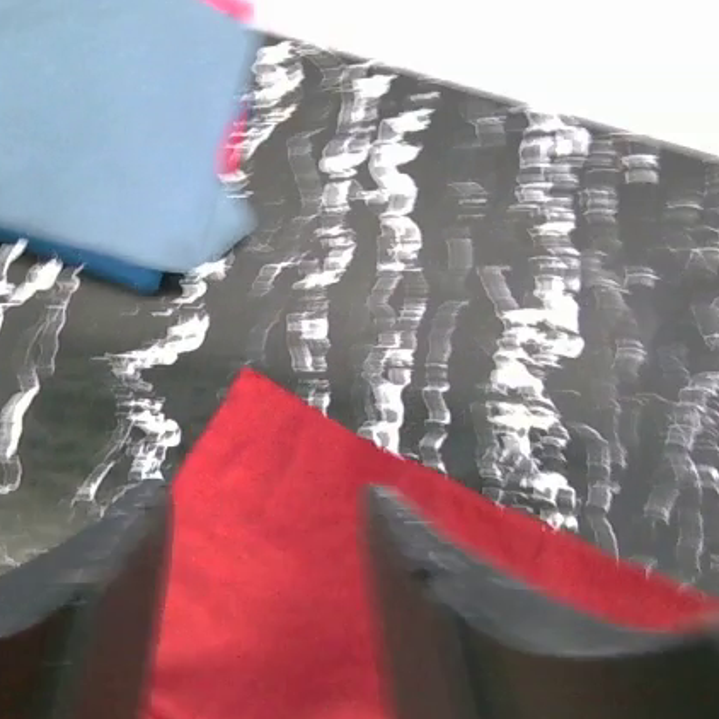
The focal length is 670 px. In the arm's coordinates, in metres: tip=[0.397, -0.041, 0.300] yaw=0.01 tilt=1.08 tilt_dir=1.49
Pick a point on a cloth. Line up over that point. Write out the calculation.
Cloth: pixel (60, 123)
Spot straight below the gripper: (197, 530)
Error right in the picture ≈ -0.099 m
Error up in the picture ≈ 0.254 m
Picture right, in the arm's axes = (cos(yaw), sin(yaw)) = (cos(0.01), sin(0.01)) = (1.000, 0.010)
Picture up, in the arm's axes = (-sin(yaw), cos(yaw)) = (-0.010, 1.000)
Move = error right × picture right + error up × picture up = -0.099 × (1.000, 0.010) + 0.254 × (-0.010, 1.000) = (-0.102, 0.253) m
Goal = tip + move = (0.397, -0.041) + (-0.102, 0.253) = (0.295, 0.212) m
Length of the move = √((-0.102)² + 0.253²) = 0.273 m
Already lined up (within 0.02 m)? 0.273 ≥ 0.02, so no
